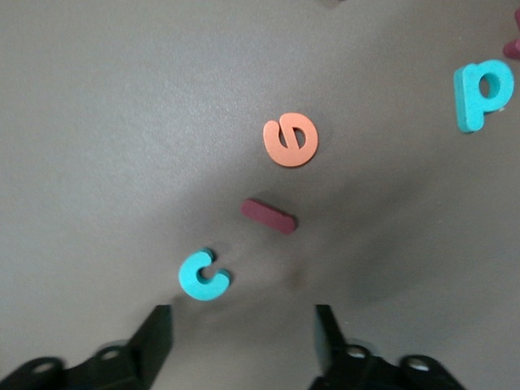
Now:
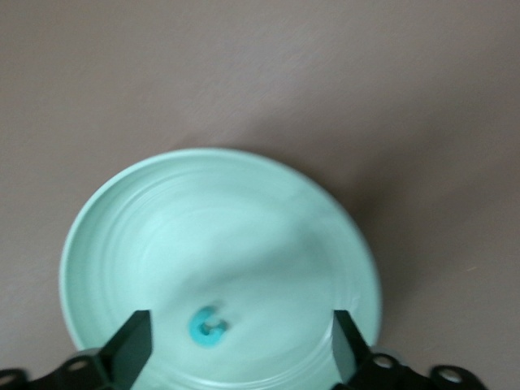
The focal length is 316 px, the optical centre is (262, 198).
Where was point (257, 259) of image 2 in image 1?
out of view
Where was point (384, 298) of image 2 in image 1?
out of view
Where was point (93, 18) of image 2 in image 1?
out of view
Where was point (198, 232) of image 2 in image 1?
out of view
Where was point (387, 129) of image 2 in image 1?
out of view
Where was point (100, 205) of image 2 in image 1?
out of view
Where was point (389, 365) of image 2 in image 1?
on the gripper
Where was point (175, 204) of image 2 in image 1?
out of view
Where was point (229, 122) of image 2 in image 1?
out of view
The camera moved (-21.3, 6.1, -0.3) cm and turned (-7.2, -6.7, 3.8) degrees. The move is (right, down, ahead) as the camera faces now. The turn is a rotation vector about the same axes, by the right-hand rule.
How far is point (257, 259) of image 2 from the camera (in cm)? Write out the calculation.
Same point in image 1: out of view, so can't triangulate
Estimated depth ~ 20.2 cm
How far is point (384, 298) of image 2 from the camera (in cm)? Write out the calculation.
Same point in image 1: out of view, so can't triangulate
Estimated depth ~ 20.8 cm
